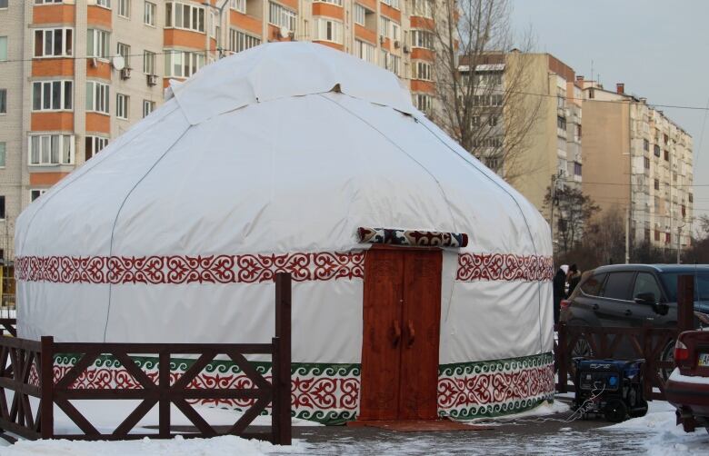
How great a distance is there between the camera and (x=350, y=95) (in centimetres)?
1535

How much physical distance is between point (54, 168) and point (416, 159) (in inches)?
1325

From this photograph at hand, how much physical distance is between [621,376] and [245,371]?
5.20m

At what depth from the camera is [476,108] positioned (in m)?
37.4

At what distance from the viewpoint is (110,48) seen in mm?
46750

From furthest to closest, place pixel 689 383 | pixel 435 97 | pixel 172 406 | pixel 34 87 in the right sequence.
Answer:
pixel 34 87
pixel 435 97
pixel 172 406
pixel 689 383

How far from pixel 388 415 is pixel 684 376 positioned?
3.70 m

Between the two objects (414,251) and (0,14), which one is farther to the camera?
(0,14)

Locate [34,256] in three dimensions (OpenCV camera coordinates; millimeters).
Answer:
(-3956, 355, 14836)

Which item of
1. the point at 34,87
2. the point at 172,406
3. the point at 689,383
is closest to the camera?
the point at 689,383

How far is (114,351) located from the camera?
34.3 feet

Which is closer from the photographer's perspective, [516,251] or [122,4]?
[516,251]

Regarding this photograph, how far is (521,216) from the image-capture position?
14.9m

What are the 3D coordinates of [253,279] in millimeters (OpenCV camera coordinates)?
(-1098, 556, 12977)

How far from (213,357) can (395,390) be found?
3192 millimetres

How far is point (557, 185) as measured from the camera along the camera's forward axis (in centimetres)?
7781

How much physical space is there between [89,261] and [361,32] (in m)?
50.0

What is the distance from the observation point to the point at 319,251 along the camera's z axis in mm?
12984

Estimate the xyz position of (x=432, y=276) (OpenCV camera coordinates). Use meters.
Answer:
(0.87, 0.55, 13.46)

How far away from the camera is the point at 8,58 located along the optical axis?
46688 millimetres

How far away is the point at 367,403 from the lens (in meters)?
13.1

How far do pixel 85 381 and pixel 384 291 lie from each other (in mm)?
3573

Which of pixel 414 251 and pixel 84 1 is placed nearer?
pixel 414 251
